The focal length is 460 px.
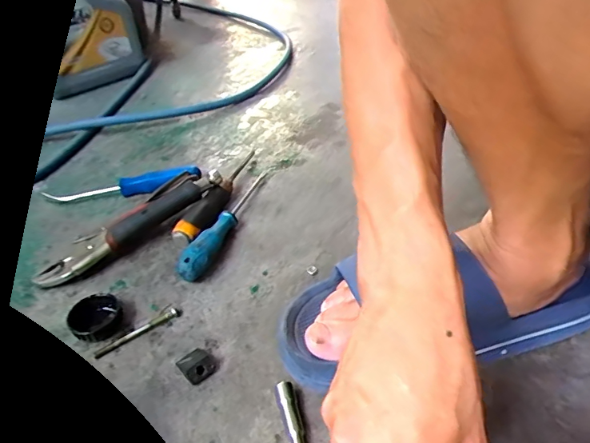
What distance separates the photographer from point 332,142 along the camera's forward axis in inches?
25.43

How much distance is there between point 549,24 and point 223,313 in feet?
1.104

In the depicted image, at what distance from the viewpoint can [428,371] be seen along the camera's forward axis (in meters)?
0.224

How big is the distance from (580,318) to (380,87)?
25.3cm

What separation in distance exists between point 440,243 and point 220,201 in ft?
1.113

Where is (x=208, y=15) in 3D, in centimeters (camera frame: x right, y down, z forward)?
(-23.1, -54.7, 121.6)

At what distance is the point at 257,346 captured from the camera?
38.5 cm

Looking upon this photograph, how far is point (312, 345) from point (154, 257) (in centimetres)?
22.7

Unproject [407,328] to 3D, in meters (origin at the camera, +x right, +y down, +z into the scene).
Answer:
(0.057, 0.055, 0.234)

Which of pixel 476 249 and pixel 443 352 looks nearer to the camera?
pixel 443 352

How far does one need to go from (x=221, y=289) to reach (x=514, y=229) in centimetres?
26.4

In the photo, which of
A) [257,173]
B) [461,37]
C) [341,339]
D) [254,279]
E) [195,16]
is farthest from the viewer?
[195,16]

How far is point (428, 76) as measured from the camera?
0.684 feet

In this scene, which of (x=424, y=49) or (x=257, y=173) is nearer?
(x=424, y=49)

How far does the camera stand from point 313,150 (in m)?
0.633

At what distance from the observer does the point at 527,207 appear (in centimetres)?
28.3

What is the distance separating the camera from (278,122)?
0.709m

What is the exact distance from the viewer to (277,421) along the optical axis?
13.13 inches

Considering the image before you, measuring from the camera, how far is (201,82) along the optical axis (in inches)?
33.23

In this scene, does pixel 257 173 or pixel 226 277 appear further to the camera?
pixel 257 173

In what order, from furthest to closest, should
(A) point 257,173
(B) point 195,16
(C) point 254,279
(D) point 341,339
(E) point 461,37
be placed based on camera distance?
(B) point 195,16
(A) point 257,173
(C) point 254,279
(D) point 341,339
(E) point 461,37

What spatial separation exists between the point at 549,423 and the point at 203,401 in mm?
249

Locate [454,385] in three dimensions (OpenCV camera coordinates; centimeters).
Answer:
(7.8, 8.1, 22.5)
